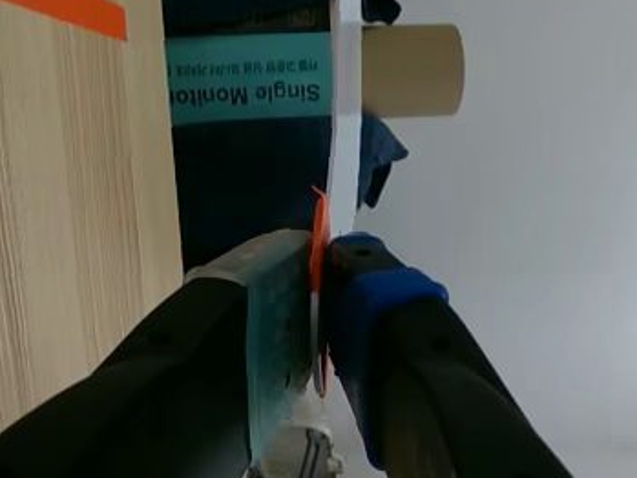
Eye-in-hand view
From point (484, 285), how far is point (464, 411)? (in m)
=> ~1.550 m.
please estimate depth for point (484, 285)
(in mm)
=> ~1581 mm.
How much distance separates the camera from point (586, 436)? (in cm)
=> ~220.1 cm.
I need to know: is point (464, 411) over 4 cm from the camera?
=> Yep.
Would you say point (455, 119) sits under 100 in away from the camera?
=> Yep.
